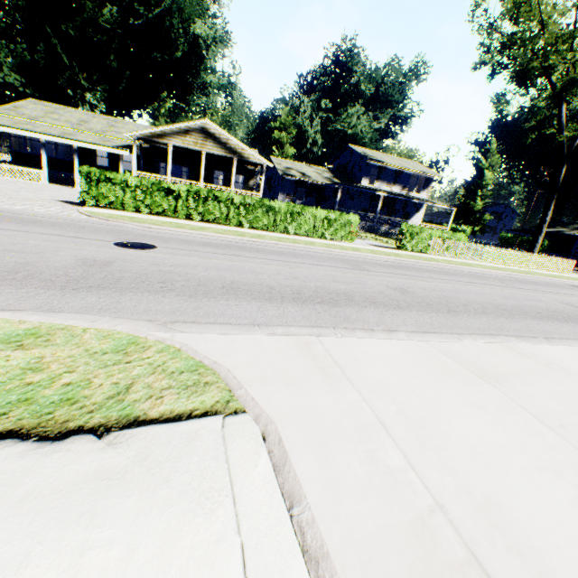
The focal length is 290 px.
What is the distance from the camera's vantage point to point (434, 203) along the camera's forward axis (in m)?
33.2

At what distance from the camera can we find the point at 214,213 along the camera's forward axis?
15.4 m

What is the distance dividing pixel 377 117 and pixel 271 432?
55.2 meters

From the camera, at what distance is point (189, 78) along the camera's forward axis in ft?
171

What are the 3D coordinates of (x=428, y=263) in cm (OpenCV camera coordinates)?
(771, -142, 1596)

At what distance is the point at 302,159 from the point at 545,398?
2348 inches

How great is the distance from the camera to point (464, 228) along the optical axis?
176 feet

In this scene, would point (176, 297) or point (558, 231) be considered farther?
point (558, 231)

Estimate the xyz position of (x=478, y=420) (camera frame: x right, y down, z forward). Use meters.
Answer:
(2.12, 1.47, 3.24)

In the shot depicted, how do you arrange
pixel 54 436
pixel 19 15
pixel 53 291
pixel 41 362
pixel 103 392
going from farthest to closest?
pixel 19 15 > pixel 53 291 > pixel 41 362 > pixel 103 392 > pixel 54 436

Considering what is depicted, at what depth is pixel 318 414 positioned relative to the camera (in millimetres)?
2885

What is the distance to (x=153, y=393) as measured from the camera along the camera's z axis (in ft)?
8.89

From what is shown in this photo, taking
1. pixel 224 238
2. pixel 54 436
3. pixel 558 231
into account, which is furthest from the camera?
pixel 558 231

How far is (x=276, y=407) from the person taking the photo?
9.43 feet

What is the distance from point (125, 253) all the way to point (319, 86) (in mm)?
53926

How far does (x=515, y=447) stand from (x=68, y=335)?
197 inches

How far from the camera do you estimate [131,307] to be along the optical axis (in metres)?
4.52

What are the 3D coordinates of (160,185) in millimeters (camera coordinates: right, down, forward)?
(-6377, -5124, 14320)

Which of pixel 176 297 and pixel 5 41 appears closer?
pixel 176 297

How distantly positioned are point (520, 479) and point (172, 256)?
315 inches

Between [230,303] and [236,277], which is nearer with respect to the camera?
[230,303]

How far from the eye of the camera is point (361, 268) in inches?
438

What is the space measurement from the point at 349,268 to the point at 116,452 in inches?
374
